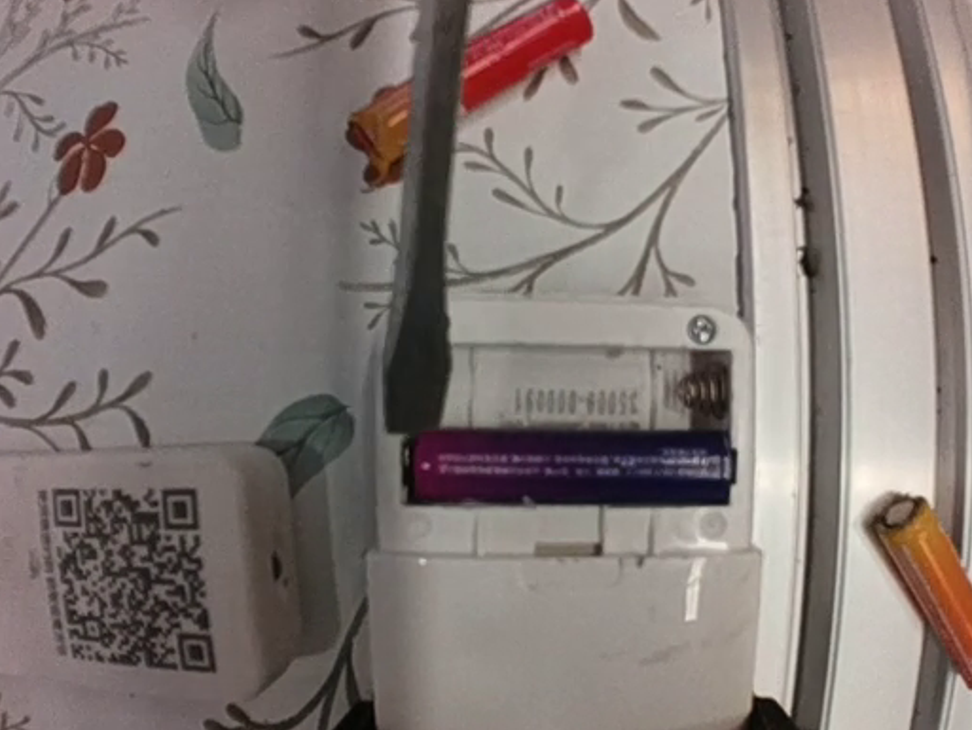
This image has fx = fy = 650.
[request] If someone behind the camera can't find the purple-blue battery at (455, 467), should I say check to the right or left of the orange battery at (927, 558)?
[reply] Left.
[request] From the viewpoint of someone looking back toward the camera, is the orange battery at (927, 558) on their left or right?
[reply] Left.
